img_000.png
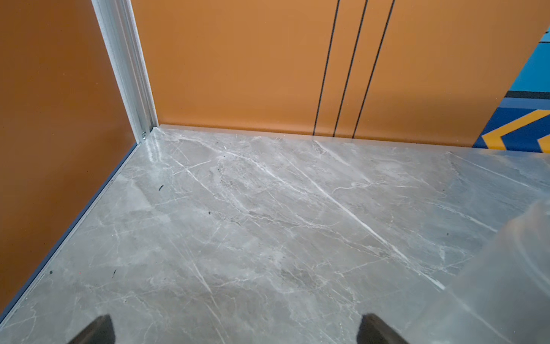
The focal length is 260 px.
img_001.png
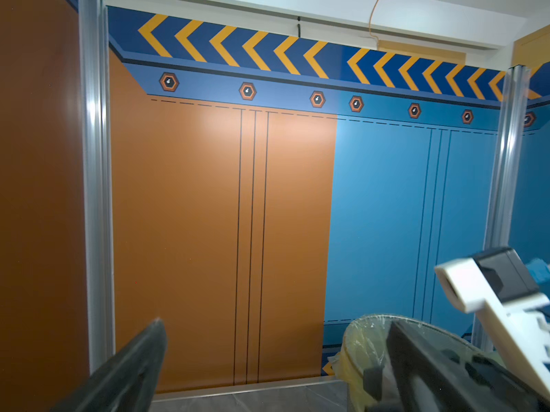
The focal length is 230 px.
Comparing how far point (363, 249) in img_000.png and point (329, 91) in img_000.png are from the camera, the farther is point (329, 91) in img_000.png.
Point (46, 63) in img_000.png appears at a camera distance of 279 mm.
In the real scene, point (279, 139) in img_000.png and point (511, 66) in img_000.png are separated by 352 mm, point to point.
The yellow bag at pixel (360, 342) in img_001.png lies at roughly 503 mm from the camera.
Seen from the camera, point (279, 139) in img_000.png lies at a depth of 462 mm.
